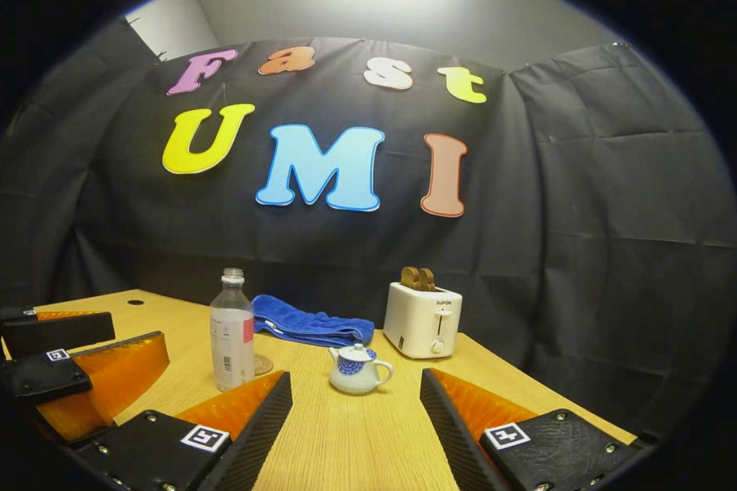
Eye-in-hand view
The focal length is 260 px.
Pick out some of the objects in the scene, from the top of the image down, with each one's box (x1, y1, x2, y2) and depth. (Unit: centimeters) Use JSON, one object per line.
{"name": "colorful letter cutout", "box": [364, 57, 413, 90], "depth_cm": 73.9}
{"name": "colorful letter cutout", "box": [437, 67, 487, 104], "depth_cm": 75.8}
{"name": "colorful letter cutout", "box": [163, 104, 255, 174], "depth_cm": 62.3}
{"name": "colorful letter cutout", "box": [255, 125, 385, 211], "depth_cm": 69.9}
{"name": "colorful letter cutout", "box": [420, 133, 467, 218], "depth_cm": 74.6}
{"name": "clear plastic bottle", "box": [210, 268, 254, 392], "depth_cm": 28.9}
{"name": "white toaster", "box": [383, 282, 462, 358], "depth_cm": 51.2}
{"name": "blue towel", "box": [252, 294, 374, 347], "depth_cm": 64.0}
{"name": "blue and white teapot", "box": [328, 343, 394, 395], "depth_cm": 36.0}

